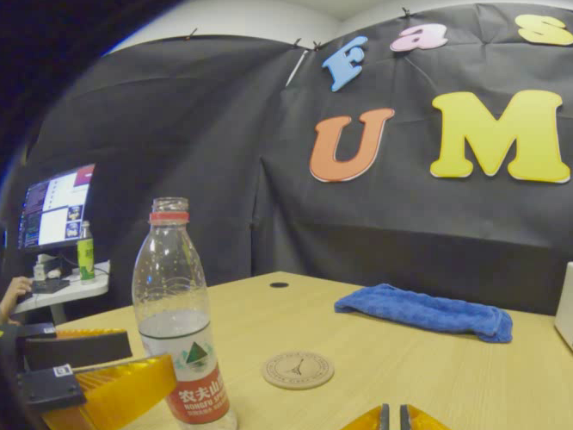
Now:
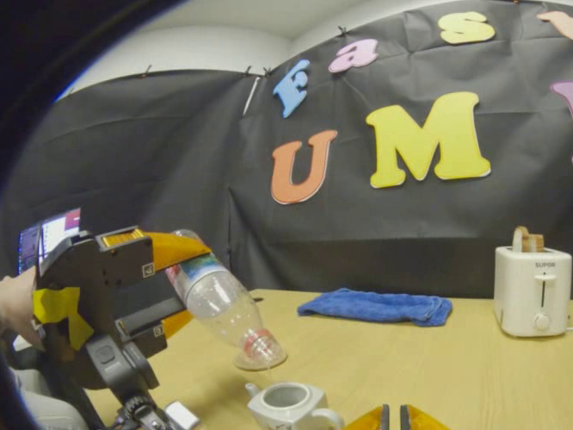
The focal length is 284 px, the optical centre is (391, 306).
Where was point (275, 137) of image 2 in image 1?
[321, 110]
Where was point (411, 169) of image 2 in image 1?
[481, 162]
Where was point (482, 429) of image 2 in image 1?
out of view
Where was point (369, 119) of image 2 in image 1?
[436, 102]
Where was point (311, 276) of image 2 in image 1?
[343, 264]
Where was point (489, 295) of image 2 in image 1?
[551, 311]
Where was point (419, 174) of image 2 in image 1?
[489, 169]
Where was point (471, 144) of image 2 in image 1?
[551, 146]
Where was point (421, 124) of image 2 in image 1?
[496, 116]
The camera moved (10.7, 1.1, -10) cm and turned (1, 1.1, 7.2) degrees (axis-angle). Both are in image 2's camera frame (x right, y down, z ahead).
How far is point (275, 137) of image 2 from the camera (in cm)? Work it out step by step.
In image 1: (321, 110)
Lens distortion: too large to triangulate
Depth by eye ~ 96.8 cm
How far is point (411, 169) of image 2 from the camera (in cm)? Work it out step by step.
In image 1: (481, 162)
Lens distortion: too large to triangulate
Depth by eye ~ 73.3 cm
